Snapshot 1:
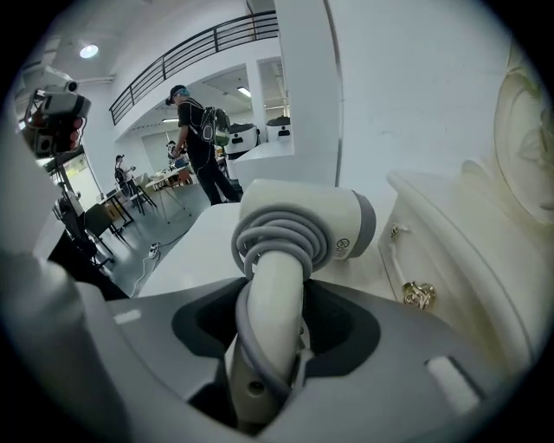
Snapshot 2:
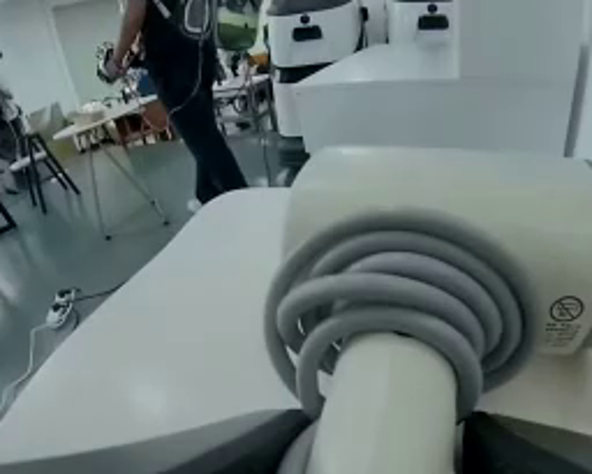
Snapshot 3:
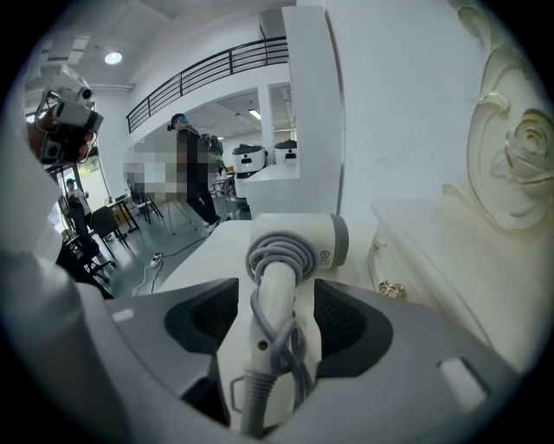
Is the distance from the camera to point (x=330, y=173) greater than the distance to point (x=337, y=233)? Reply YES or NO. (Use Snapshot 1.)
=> YES
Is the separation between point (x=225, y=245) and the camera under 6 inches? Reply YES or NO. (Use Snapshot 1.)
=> NO
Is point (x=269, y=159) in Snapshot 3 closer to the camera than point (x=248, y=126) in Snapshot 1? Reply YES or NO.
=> NO
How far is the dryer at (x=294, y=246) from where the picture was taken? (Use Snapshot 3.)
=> About 5.6 inches
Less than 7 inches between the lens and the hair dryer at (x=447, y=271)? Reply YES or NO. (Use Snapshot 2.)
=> YES
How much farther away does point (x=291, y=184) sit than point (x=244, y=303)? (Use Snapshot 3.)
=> About 25.9 inches
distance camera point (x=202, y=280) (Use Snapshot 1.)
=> About 5.4 inches
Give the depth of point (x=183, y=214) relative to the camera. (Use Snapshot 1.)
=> About 74.3 inches
